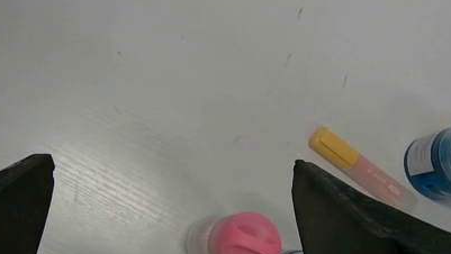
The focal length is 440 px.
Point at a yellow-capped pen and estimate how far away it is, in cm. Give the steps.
Location: (357, 165)
Edge pixels: (312, 133), (412, 209)
Apparent size = sqrt((412 - 312)**2 + (209 - 133)**2) = 126 px
Actual size ~ 11.9 cm
Depth = focal length * actual size / apparent size = 440 * 11.9 / 126 = 41.6 cm
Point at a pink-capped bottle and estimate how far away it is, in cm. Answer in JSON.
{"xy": [238, 243], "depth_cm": 26.8}
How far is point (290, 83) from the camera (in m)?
0.447
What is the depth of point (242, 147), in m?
0.421
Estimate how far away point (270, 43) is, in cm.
45.5
